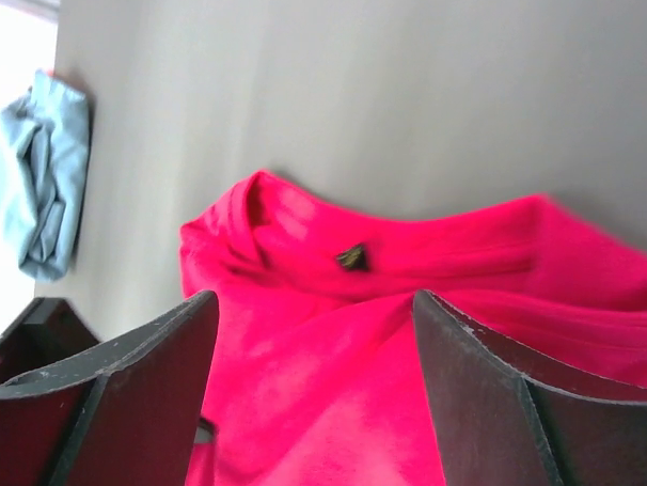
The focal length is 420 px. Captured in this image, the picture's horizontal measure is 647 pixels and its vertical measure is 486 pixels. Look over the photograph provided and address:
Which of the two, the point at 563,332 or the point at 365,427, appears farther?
the point at 365,427

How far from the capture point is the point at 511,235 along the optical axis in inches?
5.28

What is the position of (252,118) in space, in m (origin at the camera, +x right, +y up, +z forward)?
(-0.042, 0.074, 0.249)

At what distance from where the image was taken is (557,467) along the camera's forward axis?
6.1 centimetres

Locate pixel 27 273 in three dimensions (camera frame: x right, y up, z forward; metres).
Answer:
(-0.327, -0.034, 0.458)

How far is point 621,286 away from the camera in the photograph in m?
0.12

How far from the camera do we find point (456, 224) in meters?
0.15

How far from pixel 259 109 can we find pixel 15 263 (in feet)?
1.23

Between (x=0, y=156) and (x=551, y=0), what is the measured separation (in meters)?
0.53

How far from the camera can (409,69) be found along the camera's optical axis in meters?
0.17

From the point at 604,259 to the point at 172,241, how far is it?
280 millimetres

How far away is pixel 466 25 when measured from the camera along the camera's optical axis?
0.512 feet

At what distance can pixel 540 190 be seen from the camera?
13.8 centimetres

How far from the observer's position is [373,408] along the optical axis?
168 millimetres

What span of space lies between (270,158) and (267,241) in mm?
50

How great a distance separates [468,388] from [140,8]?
41.1 centimetres

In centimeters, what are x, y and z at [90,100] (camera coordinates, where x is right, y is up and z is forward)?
(-25.7, 15.6, 45.7)

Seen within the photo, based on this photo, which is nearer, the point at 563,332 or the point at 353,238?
the point at 563,332

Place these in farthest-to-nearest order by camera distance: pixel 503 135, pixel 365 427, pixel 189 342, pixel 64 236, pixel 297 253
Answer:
1. pixel 64 236
2. pixel 297 253
3. pixel 365 427
4. pixel 503 135
5. pixel 189 342

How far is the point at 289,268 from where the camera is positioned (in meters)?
0.21

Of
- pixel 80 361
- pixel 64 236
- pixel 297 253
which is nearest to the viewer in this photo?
pixel 80 361

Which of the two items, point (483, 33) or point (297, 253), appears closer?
point (483, 33)

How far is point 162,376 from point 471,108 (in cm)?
13.6
